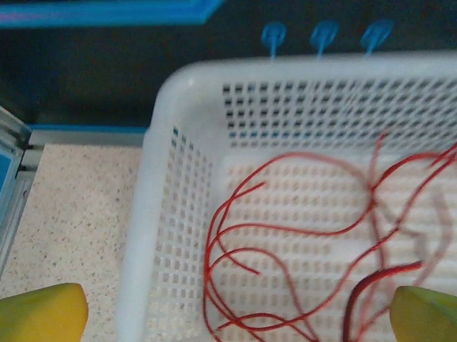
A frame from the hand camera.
[request] How far away does the white basket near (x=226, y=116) sit from the point where this was shot (inches)? Just the number.
[reply] 10.8
[request] Operator check: the white basket left or right of TCP?
[reply] left
[request] If I want the jaws centered on the white basket vertically in the wrist view, how far up or down do I go (inches)? Just the number. Positive means down.
[reply] -0.2
